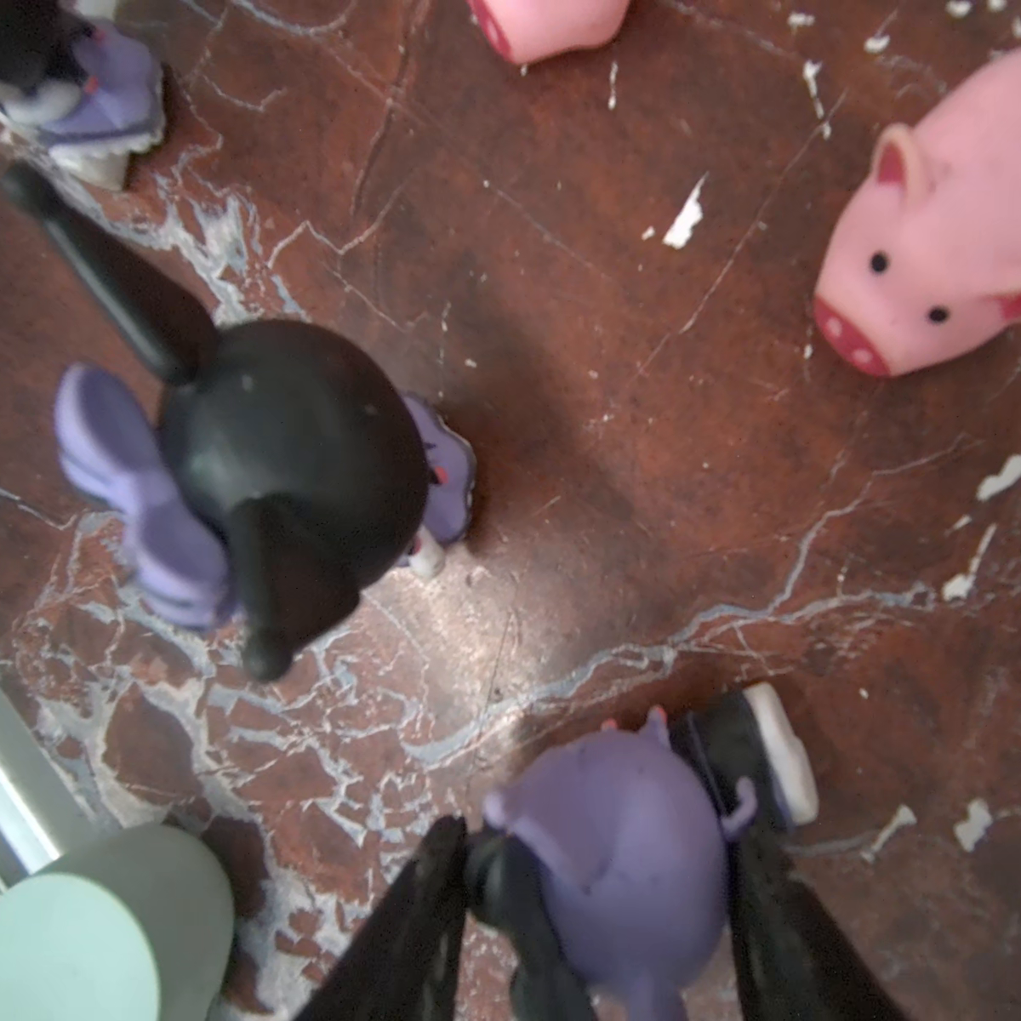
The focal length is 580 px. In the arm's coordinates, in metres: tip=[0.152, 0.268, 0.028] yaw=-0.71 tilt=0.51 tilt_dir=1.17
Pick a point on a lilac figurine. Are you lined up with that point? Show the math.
Lilac figurine: at (614, 817)
Spot straight below the gripper: (583, 843)
Gap right in the image: about 0.006 m
Gap up in the image: about 0.009 m
Image right, in the arm's axes = (cos(yaw), sin(yaw)) = (cos(-0.71), sin(-0.71)) = (0.758, -0.652)
Image up, in the arm's axes = (-sin(yaw), cos(yaw)) = (0.652, 0.758)
Move = gap right * image right + gap up * image up = 0.006 * (0.758, -0.652) + 0.009 * (0.652, 0.758) = (0.010, 0.003) m
New position = tip + move = (0.152, 0.268) + (0.010, 0.003) = (0.162, 0.271) m
Length of the move = sqrt(0.010^2 + 0.003^2) = 0.010 m
Lined up (within 0.02 m)? 0.010 < 0.02, so yes
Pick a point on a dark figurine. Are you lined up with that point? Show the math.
Dark figurine: at (297, 480)
Spot straight below the gripper: (583, 843)
Gap right in the image: about -0.029 m
Gap up in the image: about 0.053 m
Image right, in the arm's axes = (cos(yaw), sin(yaw)) = (cos(-0.71), sin(-0.71)) = (0.758, -0.652)
Image up, in the arm's axes = (-sin(yaw), cos(yaw)) = (0.652, 0.758)
Move = gap right * image right + gap up * image up = -0.029 * (0.758, -0.652) + 0.053 * (0.652, 0.758) = (0.013, 0.059) m
New position = tip + move = (0.152, 0.268) + (0.013, 0.059) = (0.165, 0.327) m
Length of the move = sqrt(0.013^2 + 0.059^2) = 0.060 m
Lined up (within 0.02 m)? 0.060 >= 0.02, so no
